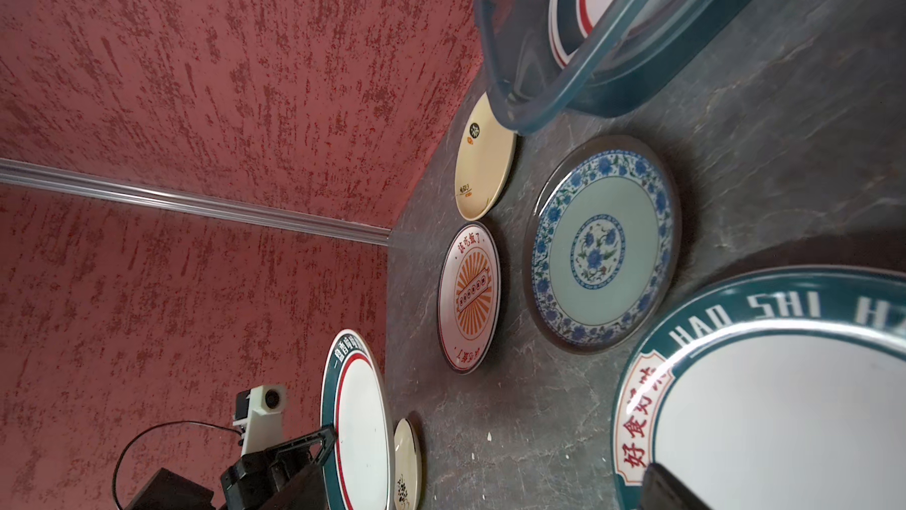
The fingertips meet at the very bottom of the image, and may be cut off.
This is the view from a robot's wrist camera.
What is the two-direction offset between the gripper axis and the small blue floral plate near (605,221)? Right by 100 mm, up by 18 mm
How should the TCP move, along its own three axes, to reach the plastic bin near (622,66)? Right by 96 mm, up by 112 mm, forward by 193 mm
Is the matching plate near (793,391) beyond where the jaws end up after a 90 mm advance along their pointing direction? Return a boolean. False
My fingers vs the matching plate near (793,391): how far apart, left to right? Right by 142 mm
If the gripper moves 350 mm in the direction it points, is it still short of the small blue floral plate near (605,221), or not? Return a boolean. False
